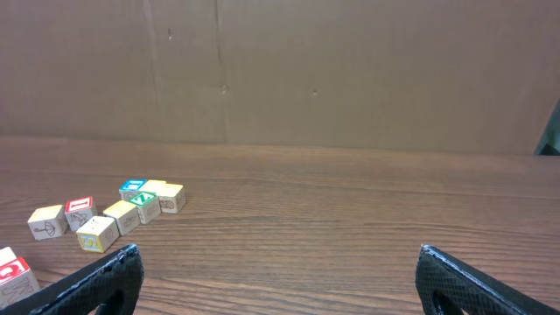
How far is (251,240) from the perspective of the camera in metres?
0.363

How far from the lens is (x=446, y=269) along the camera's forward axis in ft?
0.255

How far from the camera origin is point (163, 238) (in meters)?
0.364

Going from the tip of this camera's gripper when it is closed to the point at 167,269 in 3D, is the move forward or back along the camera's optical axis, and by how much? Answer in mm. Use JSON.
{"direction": "forward", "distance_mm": 224}

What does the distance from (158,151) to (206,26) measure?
0.273 meters

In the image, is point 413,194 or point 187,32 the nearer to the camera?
point 413,194

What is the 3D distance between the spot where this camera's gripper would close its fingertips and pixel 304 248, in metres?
0.269

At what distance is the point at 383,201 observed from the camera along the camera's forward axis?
44.1 cm

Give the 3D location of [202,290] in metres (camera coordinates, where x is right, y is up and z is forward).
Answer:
(-0.078, -0.140, 0.294)

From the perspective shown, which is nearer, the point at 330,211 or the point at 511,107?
the point at 330,211

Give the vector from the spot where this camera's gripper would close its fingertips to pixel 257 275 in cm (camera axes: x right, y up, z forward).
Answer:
(-2.2, -9.6, 21.8)

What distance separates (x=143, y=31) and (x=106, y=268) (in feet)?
1.964

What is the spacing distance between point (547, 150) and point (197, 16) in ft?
2.492

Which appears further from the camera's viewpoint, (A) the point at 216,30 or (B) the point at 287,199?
(A) the point at 216,30

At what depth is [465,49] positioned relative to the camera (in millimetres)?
514

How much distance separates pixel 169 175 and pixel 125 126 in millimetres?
236

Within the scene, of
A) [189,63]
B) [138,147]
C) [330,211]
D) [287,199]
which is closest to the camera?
[330,211]

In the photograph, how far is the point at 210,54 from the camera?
565mm

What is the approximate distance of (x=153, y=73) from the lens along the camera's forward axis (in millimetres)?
594

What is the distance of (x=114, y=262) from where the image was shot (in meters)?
0.079

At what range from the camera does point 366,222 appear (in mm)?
395

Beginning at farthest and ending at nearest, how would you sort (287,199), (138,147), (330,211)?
(138,147) > (287,199) > (330,211)

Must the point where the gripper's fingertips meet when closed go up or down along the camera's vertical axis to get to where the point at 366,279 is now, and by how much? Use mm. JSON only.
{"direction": "down", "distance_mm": 99}

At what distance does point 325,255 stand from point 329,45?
1.258 feet

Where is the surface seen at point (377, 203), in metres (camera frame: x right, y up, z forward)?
(0.154, -0.072, 0.436)

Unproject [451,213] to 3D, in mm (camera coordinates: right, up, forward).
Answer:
(254, -84, 412)

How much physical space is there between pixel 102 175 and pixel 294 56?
421mm
